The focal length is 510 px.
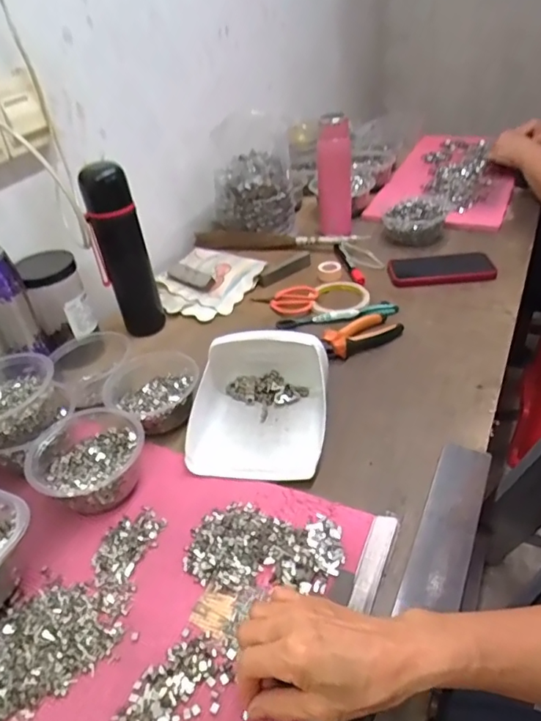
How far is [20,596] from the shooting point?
0.47m

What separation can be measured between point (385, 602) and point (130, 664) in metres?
0.22

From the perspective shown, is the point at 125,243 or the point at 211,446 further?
the point at 125,243

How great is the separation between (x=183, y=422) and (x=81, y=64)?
55.8 centimetres

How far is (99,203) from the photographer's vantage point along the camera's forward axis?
68.5 centimetres

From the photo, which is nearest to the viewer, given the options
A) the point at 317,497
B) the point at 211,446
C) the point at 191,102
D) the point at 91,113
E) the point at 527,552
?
the point at 317,497

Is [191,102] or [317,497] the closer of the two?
[317,497]

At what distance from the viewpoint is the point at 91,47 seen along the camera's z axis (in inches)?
30.55

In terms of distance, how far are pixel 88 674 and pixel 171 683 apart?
7.1cm

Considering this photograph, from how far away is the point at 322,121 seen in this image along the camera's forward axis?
36.88 inches

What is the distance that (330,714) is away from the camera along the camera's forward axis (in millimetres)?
330

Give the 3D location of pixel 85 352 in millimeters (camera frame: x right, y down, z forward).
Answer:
(-268, -12, 744)

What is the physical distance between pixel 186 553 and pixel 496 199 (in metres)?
0.97

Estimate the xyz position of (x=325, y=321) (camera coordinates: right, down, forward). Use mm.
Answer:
(83, -60, 783)

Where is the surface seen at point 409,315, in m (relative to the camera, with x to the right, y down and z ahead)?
(0.209, -0.068, 0.775)

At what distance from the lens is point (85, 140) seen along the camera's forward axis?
0.79 metres

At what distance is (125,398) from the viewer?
25.12 inches

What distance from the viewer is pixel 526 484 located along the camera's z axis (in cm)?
92.5

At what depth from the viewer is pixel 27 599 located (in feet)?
1.50

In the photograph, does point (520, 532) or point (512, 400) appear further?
point (512, 400)

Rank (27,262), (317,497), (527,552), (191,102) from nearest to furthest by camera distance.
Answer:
1. (317,497)
2. (27,262)
3. (191,102)
4. (527,552)

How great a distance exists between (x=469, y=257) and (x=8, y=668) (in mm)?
833

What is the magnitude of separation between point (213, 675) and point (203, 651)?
20 mm
